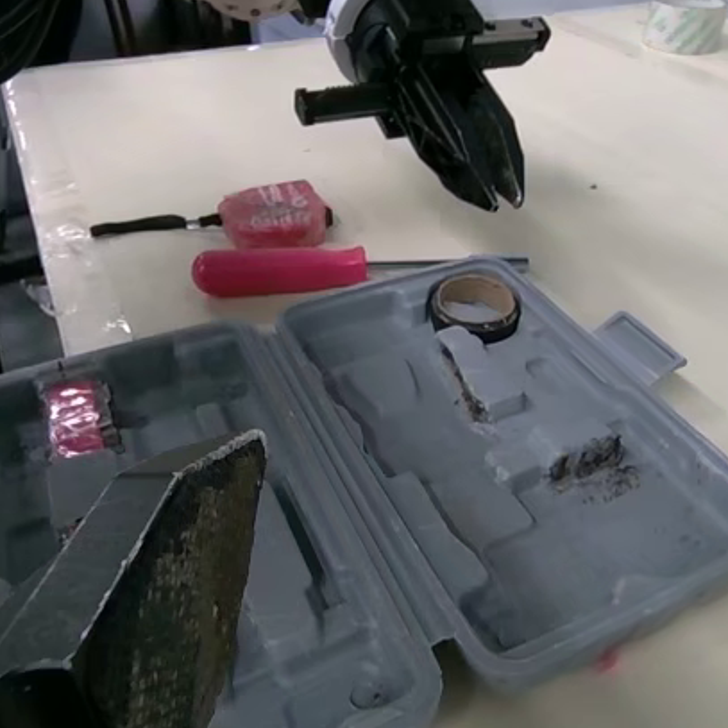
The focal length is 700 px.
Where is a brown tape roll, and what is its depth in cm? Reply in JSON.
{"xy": [471, 322], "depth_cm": 31.4}
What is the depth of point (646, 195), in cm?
43.4
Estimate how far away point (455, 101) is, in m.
0.282
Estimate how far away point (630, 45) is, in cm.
68.9
